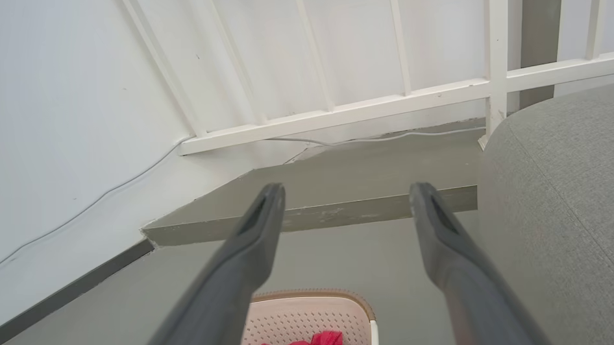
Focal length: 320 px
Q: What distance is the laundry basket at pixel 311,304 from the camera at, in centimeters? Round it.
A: 51cm
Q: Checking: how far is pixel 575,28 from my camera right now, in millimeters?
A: 699mm
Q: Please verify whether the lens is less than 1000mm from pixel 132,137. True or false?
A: true
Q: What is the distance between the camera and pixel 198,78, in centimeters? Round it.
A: 90cm
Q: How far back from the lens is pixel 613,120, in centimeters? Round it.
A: 30cm
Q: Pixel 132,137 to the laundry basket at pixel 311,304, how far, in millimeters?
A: 653mm
